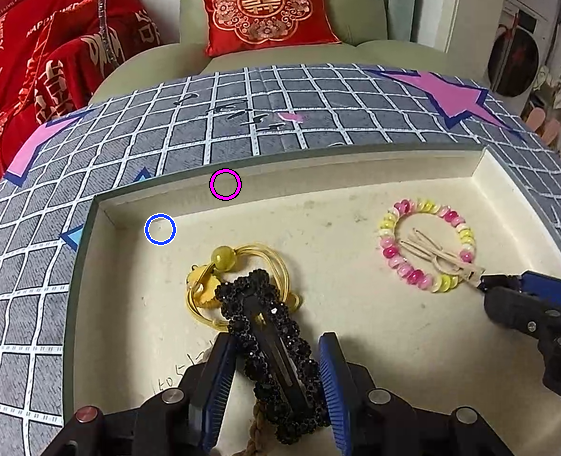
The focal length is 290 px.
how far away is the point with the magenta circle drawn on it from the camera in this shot 17.3 centimeters
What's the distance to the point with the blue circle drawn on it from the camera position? 17.4 centimeters
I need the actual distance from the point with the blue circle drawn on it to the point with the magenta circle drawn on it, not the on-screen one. 5.0 centimeters
